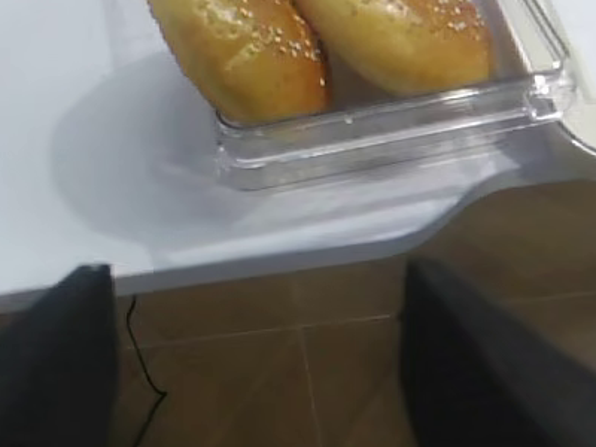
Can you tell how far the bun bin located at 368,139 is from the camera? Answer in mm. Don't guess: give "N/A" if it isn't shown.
approximately 271 millimeters
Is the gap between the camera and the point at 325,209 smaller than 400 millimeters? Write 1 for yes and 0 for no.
1
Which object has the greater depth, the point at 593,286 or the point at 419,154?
the point at 593,286
